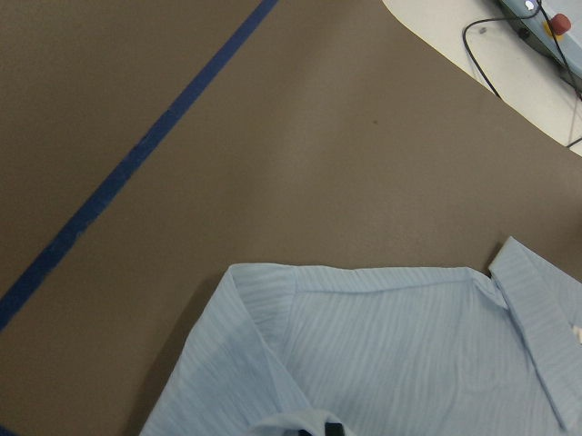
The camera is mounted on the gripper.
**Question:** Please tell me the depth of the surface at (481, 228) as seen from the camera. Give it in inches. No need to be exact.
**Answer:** 13

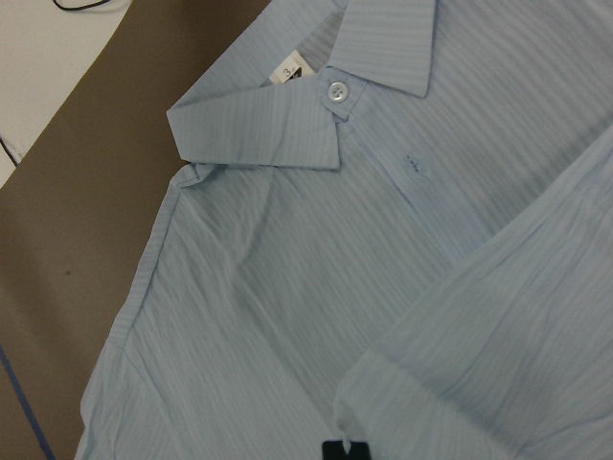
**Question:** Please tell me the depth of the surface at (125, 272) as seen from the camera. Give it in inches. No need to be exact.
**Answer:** 14

